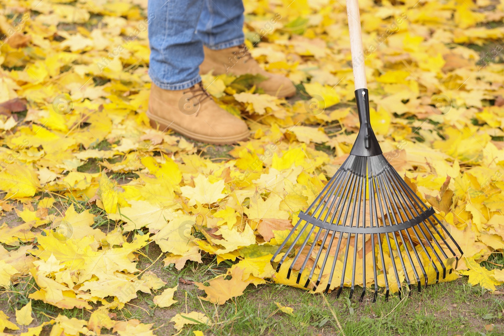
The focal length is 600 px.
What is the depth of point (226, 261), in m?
1.31
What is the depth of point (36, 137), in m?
1.62
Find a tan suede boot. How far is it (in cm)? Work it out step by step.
Pixel: (194, 116)
Endpoints: (149, 99), (248, 135)
Size in pixels = √((248 - 149)² + (135 - 99)²) = 105 px
Physical size ≈ 29.8 cm
Distance from the camera = focal length · physical size / size in pixels = 600 · 29.8 / 105 = 170.3 cm
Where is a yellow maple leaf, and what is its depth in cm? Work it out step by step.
Pixel: (224, 288)
Endpoints: (199, 297), (248, 282)
Size in pixels = √((248 - 199)² + (297 - 282)²) = 51 px
Physical size ≈ 10.4 cm
Distance from the camera = focal length · physical size / size in pixels = 600 · 10.4 / 51 = 122.4 cm
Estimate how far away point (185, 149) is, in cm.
169.1
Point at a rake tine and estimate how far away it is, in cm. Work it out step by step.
Pixel: (372, 224)
Endpoints: (370, 160), (376, 301)
Size in pixels = √((376 - 370)² + (301 - 160)²) = 141 px
Physical size ≈ 29.7 cm
Distance from the camera = focal length · physical size / size in pixels = 600 · 29.7 / 141 = 126.4 cm
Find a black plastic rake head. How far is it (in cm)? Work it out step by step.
Pixel: (367, 221)
Endpoints: (311, 205), (457, 258)
Size in pixels = √((457 - 311)² + (258 - 205)²) = 155 px
Physical size ≈ 33.5 cm
Distance from the camera = focal length · physical size / size in pixels = 600 · 33.5 / 155 = 129.7 cm
